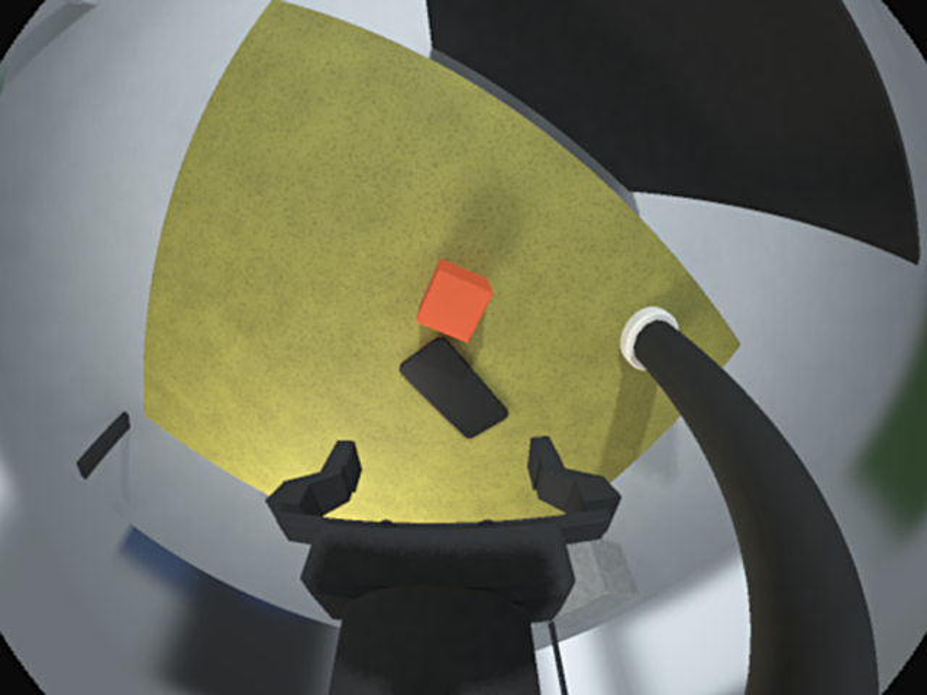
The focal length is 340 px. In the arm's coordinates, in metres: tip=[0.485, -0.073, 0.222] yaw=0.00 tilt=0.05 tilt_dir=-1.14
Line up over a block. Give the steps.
Block: at (454, 300)
Where the gripper would land: (445, 305)
Error right in the picture ~ 0.009 m
Error up in the picture ~ 0.005 m
Picture right, in the arm's axes = (cos(yaw), sin(yaw)) = (cos(0.00), sin(0.00)) = (1.000, 0.000)
Picture up, in the arm's axes = (-sin(yaw), cos(yaw)) = (0.000, 1.000)
Move = error right * picture right + error up * picture up = 0.009 * (1.000, 0.000) + 0.005 * (0.000, 1.000) = (0.009, 0.005) m
Goal = tip + move = (0.485, -0.073) + (0.009, 0.005) = (0.494, -0.068) m
Distance to move = sqrt(0.009**2 + 0.005**2) = 0.010 m
Lined up before moving (within 0.02 m)? 0.010 < 0.02, so yes
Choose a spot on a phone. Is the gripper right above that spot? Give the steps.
Phone: at (454, 388)
Where the gripper would land: (445, 305)
Error right in the picture ~ 0.005 m
Error up in the picture ~ -0.135 m
Picture right, in the arm's axes = (cos(yaw), sin(yaw)) = (cos(0.00), sin(0.00)) = (1.000, 0.000)
Picture up, in the arm's axes = (-sin(yaw), cos(yaw)) = (0.000, 1.000)
Move = error right * picture right + error up * picture up = 0.005 * (1.000, 0.000) + (-0.135) * (0.000, 1.000) = (0.005, -0.135) m
Goal = tip + move = (0.485, -0.073) + (0.005, -0.135) = (0.490, -0.208) m
Distance to move = sqrt(0.005**2 + (-0.135)**2) = 0.135 m
Lined up (within 0.02 m)? 0.135 >= 0.02, so no
